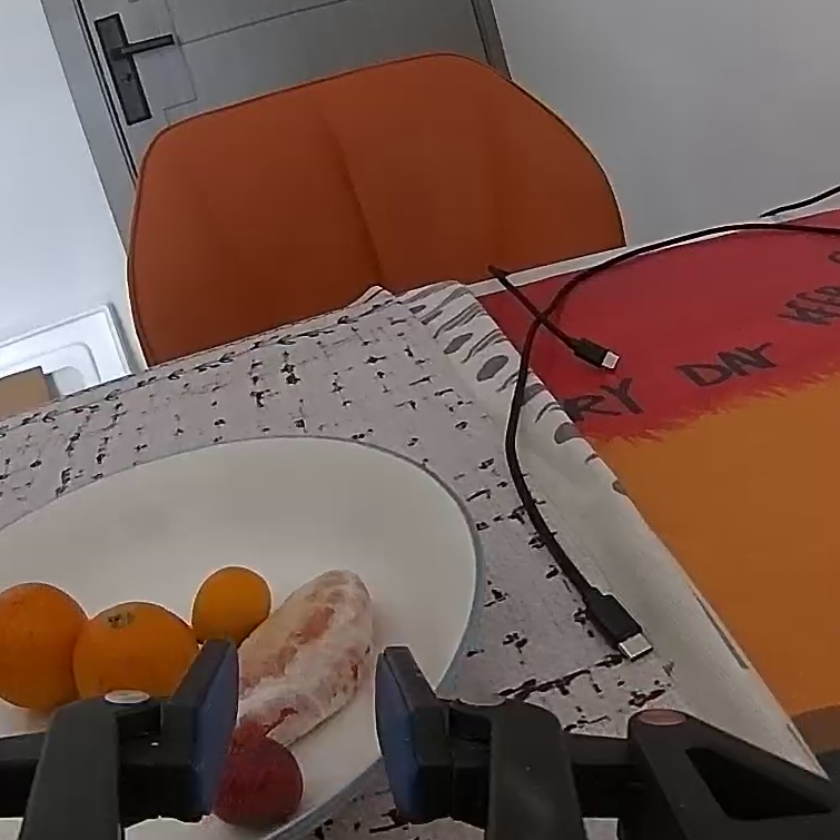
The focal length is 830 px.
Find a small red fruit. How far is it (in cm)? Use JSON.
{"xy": [258, 778], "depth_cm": 18.9}
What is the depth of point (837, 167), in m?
0.726
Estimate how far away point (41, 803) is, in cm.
7.0
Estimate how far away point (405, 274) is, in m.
0.810
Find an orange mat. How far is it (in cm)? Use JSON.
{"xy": [837, 509], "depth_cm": 24.6}
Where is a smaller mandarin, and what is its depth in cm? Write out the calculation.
Pixel: (233, 603)
Edges: (192, 600), (271, 608)
Size in pixels = √((271 - 192)² + (608 - 600)²) = 79 px
Real size ≈ 2.5 cm
Distance = focal length · real size / size in pixels = 830 · 2.5 / 79 = 26.3 cm
